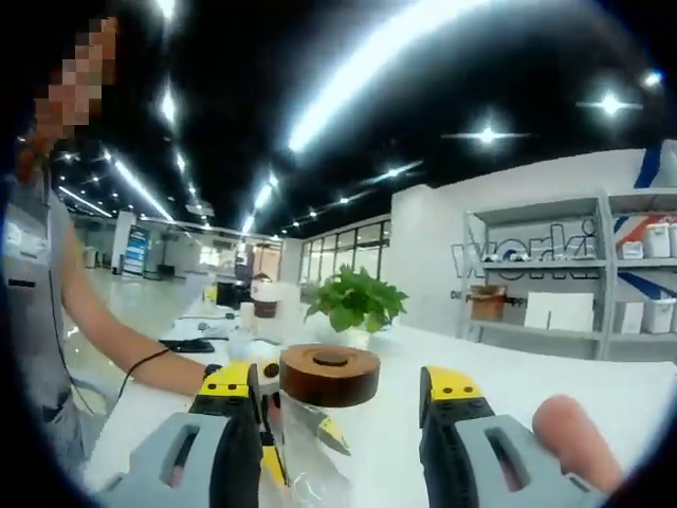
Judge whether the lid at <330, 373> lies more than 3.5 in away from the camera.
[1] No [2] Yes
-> [2] Yes
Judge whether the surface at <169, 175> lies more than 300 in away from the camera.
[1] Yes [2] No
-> [2] No
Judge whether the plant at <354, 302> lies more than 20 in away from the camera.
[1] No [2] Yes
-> [2] Yes
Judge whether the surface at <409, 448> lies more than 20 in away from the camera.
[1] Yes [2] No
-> [2] No
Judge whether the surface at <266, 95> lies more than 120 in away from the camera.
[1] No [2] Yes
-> [1] No
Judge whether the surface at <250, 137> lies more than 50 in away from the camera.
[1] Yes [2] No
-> [1] Yes
